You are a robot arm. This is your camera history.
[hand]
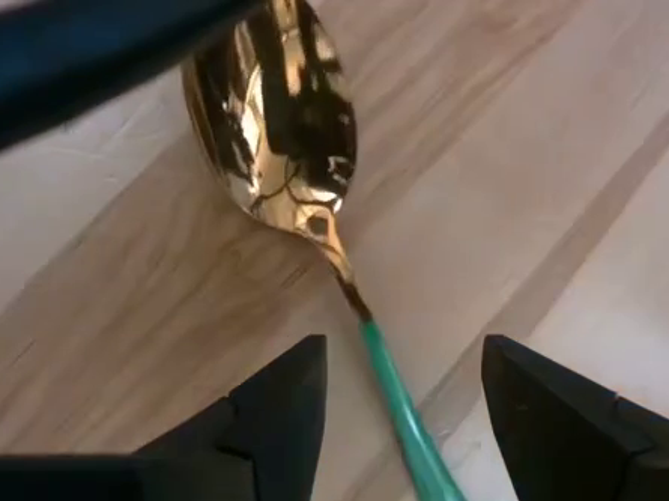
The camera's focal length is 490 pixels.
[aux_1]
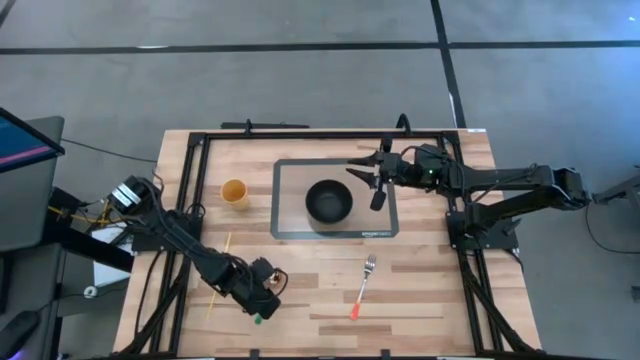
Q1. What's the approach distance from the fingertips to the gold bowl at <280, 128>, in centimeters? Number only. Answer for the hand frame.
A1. 1.1

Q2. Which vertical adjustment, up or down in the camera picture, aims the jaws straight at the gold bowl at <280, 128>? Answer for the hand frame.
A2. up

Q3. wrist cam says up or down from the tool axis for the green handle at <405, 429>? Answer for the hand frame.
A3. down

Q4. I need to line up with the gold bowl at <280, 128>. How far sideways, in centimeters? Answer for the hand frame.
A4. 2.8 left

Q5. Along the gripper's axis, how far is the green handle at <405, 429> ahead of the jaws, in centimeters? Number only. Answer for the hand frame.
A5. 2.0

